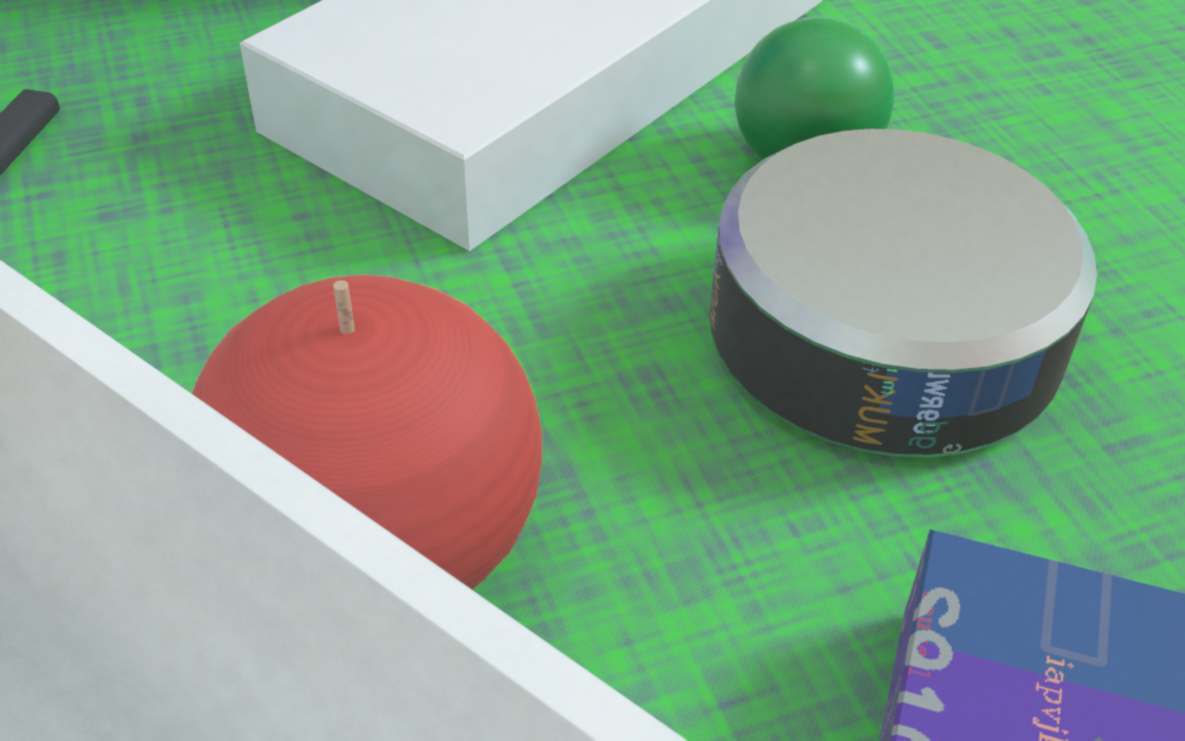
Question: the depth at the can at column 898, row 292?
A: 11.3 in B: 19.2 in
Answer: A

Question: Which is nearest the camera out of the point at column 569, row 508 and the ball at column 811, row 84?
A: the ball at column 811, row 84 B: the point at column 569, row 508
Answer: B

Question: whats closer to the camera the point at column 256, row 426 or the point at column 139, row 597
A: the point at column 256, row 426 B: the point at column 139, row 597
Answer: B

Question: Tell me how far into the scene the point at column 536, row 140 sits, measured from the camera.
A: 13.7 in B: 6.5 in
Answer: A

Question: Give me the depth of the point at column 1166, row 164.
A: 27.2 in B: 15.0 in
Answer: B

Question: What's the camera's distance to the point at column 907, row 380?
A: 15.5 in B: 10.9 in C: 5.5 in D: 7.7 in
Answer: B

